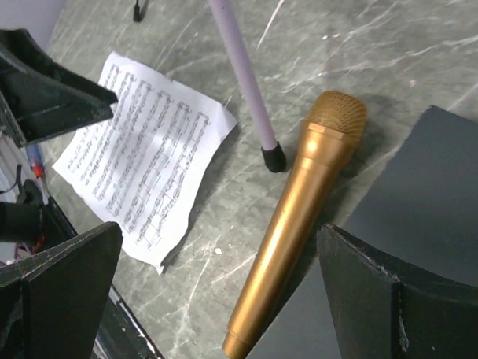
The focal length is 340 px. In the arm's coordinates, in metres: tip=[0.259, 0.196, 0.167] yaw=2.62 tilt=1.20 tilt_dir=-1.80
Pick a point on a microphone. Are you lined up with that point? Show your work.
Microphone: at (332, 123)
Spot straight below the gripper: (342, 247)
Error right in the picture ≈ 0.017 m, after correcting for the viewing angle (in raw pixels, the point is left of the landing spot)
Error up in the picture ≈ 0.086 m
Picture right, in the arm's axes = (cos(yaw), sin(yaw)) = (cos(2.62), sin(2.62)) = (-0.867, 0.498)
Picture up, in the arm's axes = (-sin(yaw), cos(yaw)) = (-0.498, -0.867)
Move = error right * picture right + error up * picture up = 0.017 * (-0.867, 0.498) + 0.086 * (-0.498, -0.867) = (-0.058, -0.066) m
Target = tip + move = (0.259, 0.196) + (-0.058, -0.066) = (0.201, 0.130) m
Length of the move = sqrt((-0.058)^2 + (-0.066)^2) = 0.088 m
Lined up (within 0.02 m)? 0.088 >= 0.02, so no
